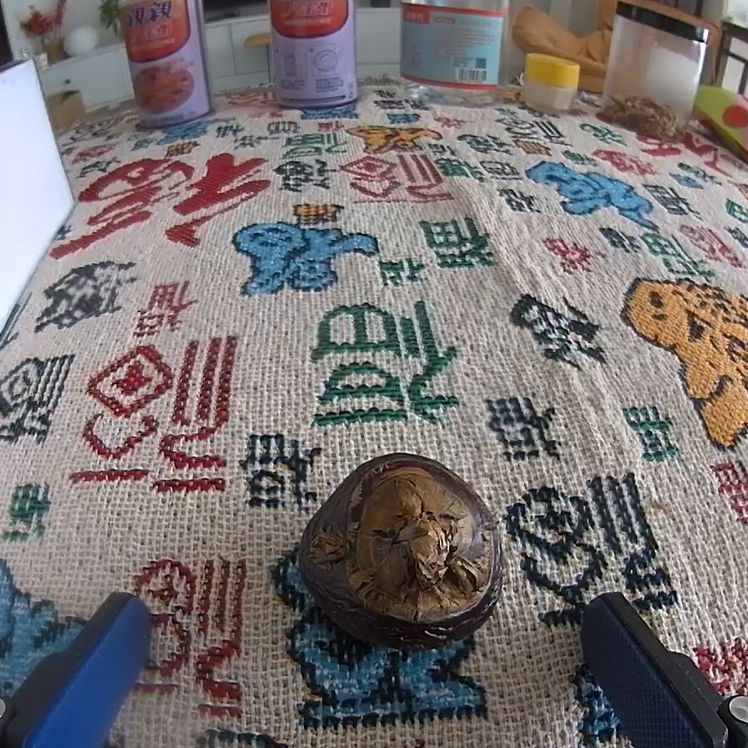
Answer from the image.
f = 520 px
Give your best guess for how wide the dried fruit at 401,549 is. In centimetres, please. 4.1
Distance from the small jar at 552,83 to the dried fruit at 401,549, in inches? 16.4
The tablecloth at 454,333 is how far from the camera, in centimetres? 16.8
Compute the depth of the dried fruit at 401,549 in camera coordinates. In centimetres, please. 9.4
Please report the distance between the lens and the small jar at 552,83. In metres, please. 0.321
